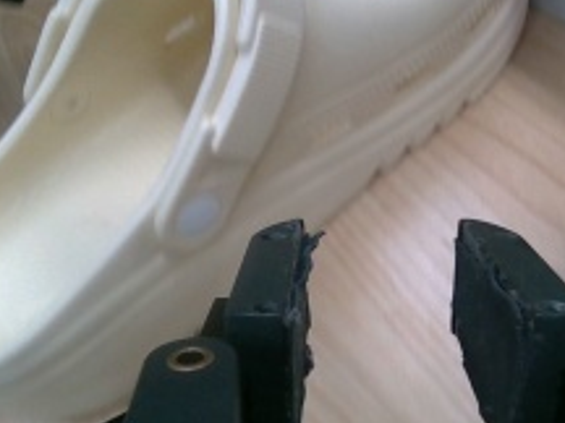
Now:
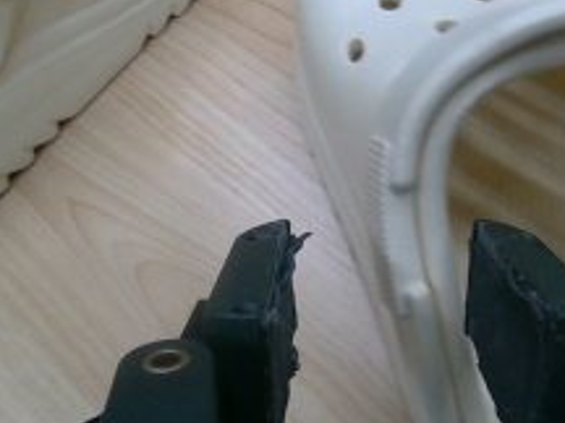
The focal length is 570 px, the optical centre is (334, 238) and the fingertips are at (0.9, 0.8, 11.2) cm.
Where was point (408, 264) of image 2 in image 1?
out of view
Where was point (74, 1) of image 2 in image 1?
[311, 144]
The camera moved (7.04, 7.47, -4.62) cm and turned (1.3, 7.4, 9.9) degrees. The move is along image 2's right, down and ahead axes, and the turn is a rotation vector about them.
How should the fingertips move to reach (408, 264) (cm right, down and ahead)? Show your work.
Match in image 1: out of view, so can't triangulate
Depth by eye ≈ 11.2 cm
Right of the camera = (x − centre x) × depth / focal length = (408 − 334) × 11.2 / 570 = 1.5 cm
Down from the camera = (y − centre y) × depth / focal length = (264 − 238) × 11.2 / 570 = 0.5 cm
Offset = (right, down, depth) − fingertips = (1.5, 0.5, 11.2) − (0.9, 0.8, 11.2) = (0.6, -0.3, 0.0) cm
Between the fingers? yes
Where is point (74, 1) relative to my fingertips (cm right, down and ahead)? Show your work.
Match in image 1: (311, 144)
Lens distortion: small
Without the rotation = (311, 144) rotated by (-1.3, -7.4, -9.9) degrees = (222, 168)
Shift in y = 168 − 1 = 167 px
Pixels from centre = 168 − 238 = -70 px
Depth = (focal length × move down − pixels from centre × move ahead) / shift = (570 × 7.47 − (-70) × (-4.62)) / 167 = (4257.9 − 323.4) / 167 = 3934.5 / 167 = 23.6 cm
Right of the camera ≈ -10.9 cm
Down from the camera ≈ -10.0 cm
Offset = (right, down, depth) − fingertips = (-10.9, -10.0, 23.6) − (0.9, 0.8, 11.2) = (-11.8, -10.8, 12.4) cm
Between the fingers? no
